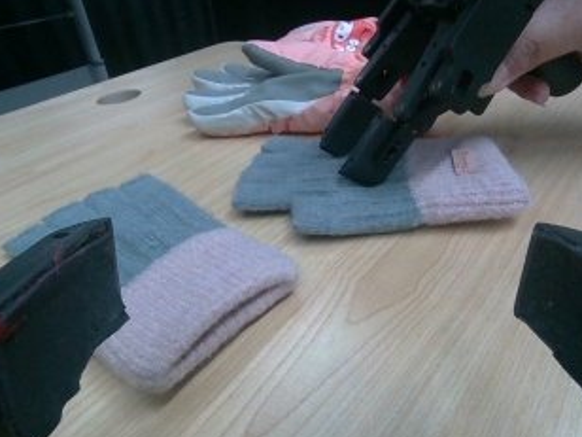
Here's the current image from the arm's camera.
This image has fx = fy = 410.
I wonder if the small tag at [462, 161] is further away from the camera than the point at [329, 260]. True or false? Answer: True.
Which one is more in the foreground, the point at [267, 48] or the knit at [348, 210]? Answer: The knit at [348, 210].
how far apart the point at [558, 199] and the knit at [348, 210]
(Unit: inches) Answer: Approximately 4.5 in.
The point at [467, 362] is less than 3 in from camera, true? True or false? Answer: False.
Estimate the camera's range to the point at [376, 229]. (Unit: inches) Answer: Approximately 8.3 in.
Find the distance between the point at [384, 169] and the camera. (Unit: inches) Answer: Approximately 8.9 in.
